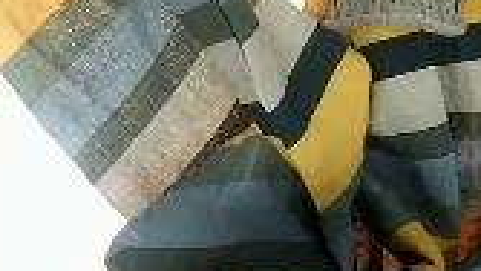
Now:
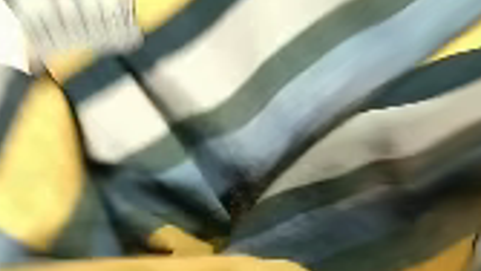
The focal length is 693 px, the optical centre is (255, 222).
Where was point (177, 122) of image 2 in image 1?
[452, 115]
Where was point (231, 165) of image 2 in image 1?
[477, 169]
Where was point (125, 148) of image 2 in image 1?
[402, 127]
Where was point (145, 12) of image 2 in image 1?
[469, 8]
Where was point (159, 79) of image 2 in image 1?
[454, 71]
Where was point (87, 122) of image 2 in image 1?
[379, 94]
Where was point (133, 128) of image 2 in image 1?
[418, 110]
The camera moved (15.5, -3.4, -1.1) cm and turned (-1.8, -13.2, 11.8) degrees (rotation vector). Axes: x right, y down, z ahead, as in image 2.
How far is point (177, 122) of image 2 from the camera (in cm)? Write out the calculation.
Same point in image 1: (452, 115)
Lens distortion: small
Without the rotation = (452, 115) rotated by (1.8, 13.2, -11.8) degrees = (608, 22)
Disparity in x = 608 - 177 = 431 px
Pixels from centre = 608 - 255 = 353 px
Depth = (focal length × move right - pixels from centre × move ahead) / disparity = (693 × 15.5 - 353 × (-1.1)) / 431 = (10741.5 - (-388.3)) / 431 = 11129.8 / 431 = 25.8 cm
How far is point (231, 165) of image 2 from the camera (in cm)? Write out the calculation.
Same point in image 1: (477, 169)
Lens distortion: small
Without the rotation = (477, 169) rotated by (1.8, 13.2, -11.8) degrees = (650, 73)
Disparity in x = 650 - 231 = 419 px
Pixels from centre = 650 - 255 = 395 px
Depth = (focal length × move right - pixels from centre × move ahead) / disparity = (693 × 15.5 - 395 × (-1.1)) / 419 = (10741.5 - (-434.5)) / 419 = 11176 / 419 = 26.7 cm
